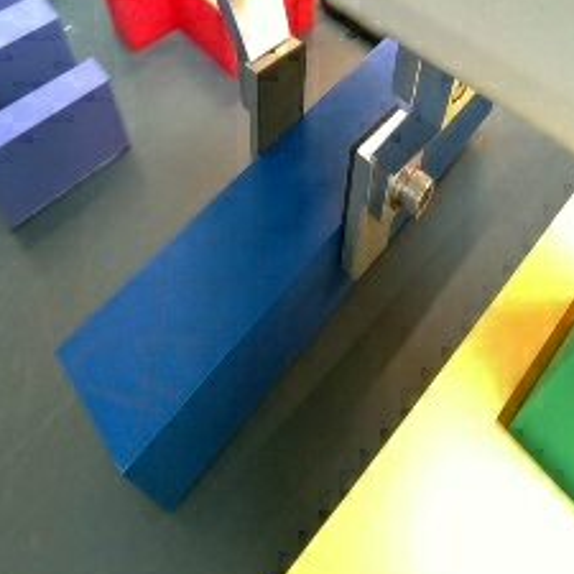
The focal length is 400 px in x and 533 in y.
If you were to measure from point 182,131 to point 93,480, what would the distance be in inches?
5.56

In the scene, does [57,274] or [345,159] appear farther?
[57,274]

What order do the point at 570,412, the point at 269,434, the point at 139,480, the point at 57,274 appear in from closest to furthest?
the point at 570,412 < the point at 139,480 < the point at 269,434 < the point at 57,274

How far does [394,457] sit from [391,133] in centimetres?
7.4

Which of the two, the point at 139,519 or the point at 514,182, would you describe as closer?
the point at 139,519

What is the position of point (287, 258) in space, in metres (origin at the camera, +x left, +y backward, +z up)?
(0.000, -0.137, 0.007)

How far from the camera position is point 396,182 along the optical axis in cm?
11.7

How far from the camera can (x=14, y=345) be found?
16.4 centimetres

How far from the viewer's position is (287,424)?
0.144 m

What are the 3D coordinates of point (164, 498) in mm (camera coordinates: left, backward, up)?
(40, -131, -52)

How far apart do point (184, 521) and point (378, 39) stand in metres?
0.225

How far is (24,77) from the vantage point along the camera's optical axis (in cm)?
22.3

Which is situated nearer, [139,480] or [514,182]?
[139,480]

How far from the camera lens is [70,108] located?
0.186m

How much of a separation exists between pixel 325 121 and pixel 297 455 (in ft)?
0.332

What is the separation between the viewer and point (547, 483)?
0.264 feet

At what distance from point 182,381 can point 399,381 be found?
8.0cm

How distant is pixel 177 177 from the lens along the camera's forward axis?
0.204 m

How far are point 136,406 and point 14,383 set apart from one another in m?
0.075

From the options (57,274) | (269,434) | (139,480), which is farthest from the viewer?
(57,274)

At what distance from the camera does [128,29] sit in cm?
24.9

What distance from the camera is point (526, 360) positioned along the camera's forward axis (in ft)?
0.304

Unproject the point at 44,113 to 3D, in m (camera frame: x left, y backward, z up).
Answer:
(0.111, -0.182, 0.060)
